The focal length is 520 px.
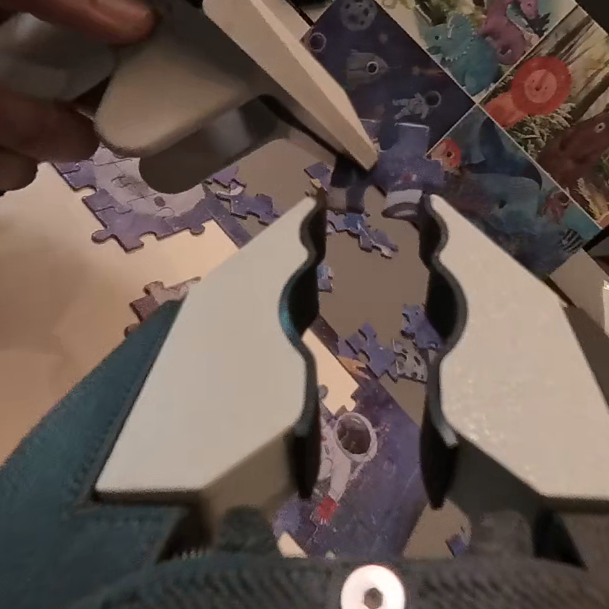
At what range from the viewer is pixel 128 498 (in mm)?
70

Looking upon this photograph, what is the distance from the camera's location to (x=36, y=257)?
0.833 feet

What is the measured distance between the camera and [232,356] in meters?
0.086

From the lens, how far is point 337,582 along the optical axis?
0.180ft

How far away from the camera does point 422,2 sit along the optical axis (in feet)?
1.296

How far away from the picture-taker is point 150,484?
70mm

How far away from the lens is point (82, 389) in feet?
0.276
